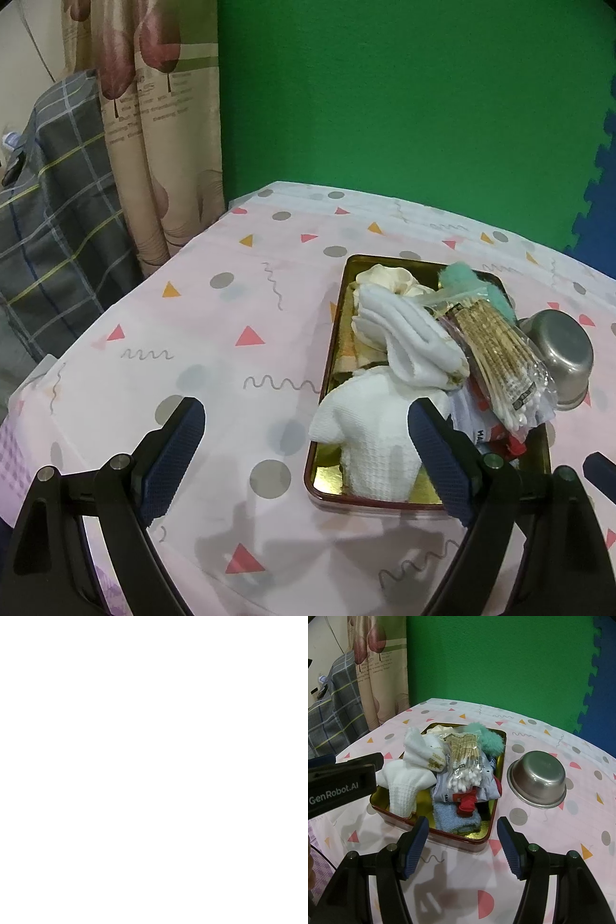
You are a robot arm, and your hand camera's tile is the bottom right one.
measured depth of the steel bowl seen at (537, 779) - 21.5 centimetres
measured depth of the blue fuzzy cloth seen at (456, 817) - 17.4 centimetres
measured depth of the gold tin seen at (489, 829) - 15.1 centimetres
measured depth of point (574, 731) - 39.4 centimetres
